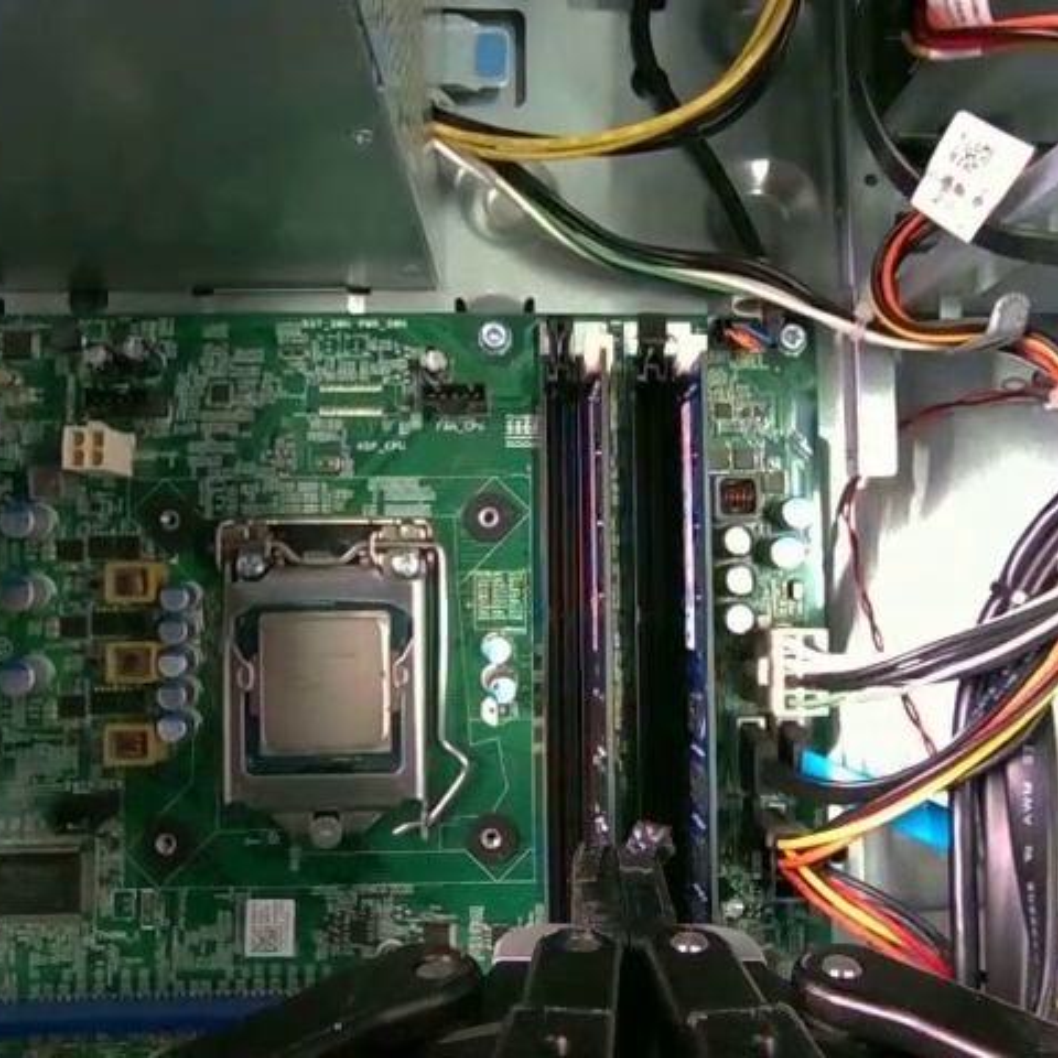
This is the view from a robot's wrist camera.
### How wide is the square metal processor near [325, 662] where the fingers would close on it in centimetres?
3.0

